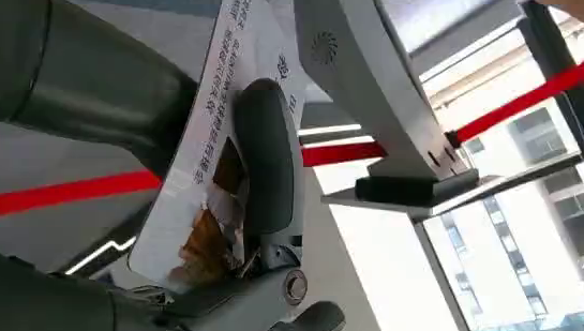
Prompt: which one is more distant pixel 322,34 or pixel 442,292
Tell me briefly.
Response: Of pixel 322,34 and pixel 442,292, the one farther from the camera is pixel 442,292.

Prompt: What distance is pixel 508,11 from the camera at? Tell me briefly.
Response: The estimated depth of pixel 508,11 from the camera is 3.3 m.

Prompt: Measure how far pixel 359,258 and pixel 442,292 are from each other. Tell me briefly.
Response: Pixel 442,292 lies at a distance from pixel 359,258 of about 1.0 m.

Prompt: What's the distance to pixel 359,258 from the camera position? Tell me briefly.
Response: Pixel 359,258 sits 3.2 m from the camera.

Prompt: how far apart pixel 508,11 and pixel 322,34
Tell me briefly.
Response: As the crow flies, pixel 508,11 to pixel 322,34 is 2.5 m.

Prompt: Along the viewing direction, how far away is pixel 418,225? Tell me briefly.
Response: Measured from the camera, pixel 418,225 is 4.0 m away.

